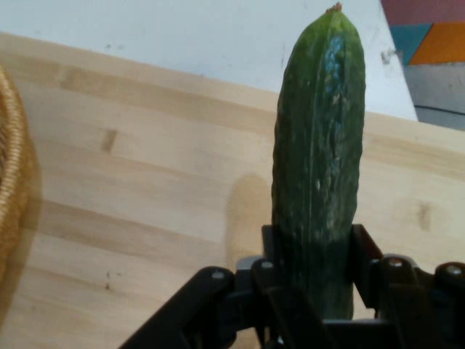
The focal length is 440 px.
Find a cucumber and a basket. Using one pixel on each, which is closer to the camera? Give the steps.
Cucumber: pixel (318, 127), depth ≈ 15.6 cm
Basket: pixel (17, 159), depth ≈ 26.3 cm
Comparison: 15.6 < 26.3
Closer: cucumber
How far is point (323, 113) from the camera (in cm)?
15.5
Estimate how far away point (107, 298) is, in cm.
31.1
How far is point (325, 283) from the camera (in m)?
0.165
